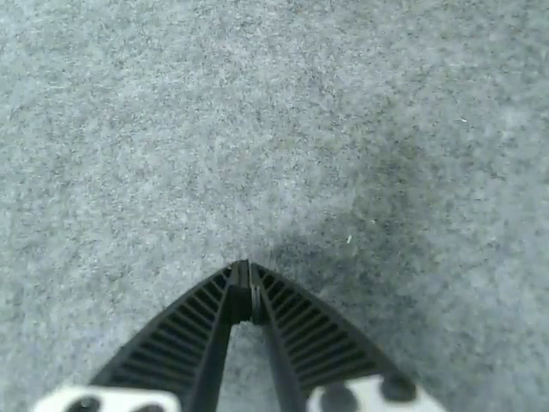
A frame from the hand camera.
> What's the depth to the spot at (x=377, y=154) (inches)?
around 7.0 in
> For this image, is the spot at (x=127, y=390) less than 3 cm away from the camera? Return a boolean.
false
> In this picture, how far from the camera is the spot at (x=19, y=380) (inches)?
around 6.0 in
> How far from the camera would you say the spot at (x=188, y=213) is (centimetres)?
around 17.4 cm
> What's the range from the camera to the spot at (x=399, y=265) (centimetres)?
around 15.8 cm
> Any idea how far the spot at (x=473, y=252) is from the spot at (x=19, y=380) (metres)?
around 0.189 m
